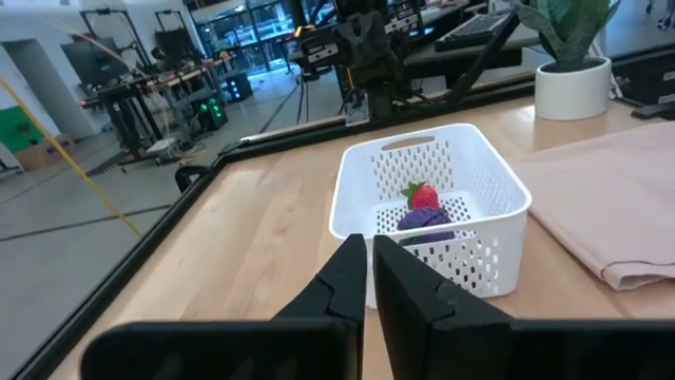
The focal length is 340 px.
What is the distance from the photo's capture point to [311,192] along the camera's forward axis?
51.2cm

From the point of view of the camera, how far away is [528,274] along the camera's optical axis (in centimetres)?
27.6

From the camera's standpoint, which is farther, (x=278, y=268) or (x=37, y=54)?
(x=37, y=54)

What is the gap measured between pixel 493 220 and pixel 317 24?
44.5 cm

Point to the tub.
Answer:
[431,206]

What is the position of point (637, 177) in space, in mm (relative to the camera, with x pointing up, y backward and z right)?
(15, -339, 299)

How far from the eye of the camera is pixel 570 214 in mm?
317

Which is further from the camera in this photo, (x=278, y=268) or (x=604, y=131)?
(x=604, y=131)

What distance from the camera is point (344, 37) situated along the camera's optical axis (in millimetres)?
509

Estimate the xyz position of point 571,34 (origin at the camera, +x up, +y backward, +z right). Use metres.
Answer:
(0.223, -0.474, 0.324)

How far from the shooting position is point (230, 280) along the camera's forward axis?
37.4 cm

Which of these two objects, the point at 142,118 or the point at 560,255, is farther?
the point at 142,118

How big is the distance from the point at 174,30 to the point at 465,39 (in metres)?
4.123

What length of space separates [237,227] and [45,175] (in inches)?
209.53

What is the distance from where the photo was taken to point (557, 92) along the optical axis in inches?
19.69

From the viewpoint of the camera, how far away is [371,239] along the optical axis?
231mm

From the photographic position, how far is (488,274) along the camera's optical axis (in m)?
0.250

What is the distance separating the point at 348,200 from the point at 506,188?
0.454ft
